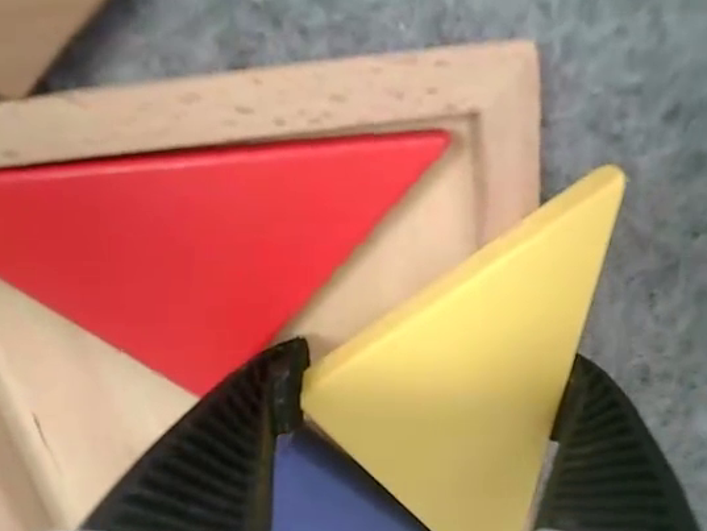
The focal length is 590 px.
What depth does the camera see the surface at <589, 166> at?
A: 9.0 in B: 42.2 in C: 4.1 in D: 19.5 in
C
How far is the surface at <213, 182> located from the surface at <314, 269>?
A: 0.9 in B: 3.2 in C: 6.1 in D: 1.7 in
A
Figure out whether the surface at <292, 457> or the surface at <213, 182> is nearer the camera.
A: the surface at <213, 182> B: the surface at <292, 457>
A
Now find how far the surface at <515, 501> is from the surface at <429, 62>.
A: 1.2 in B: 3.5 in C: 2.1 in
B
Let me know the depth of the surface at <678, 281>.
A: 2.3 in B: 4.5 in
B
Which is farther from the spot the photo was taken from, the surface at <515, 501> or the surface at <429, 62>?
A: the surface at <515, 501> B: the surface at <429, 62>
A
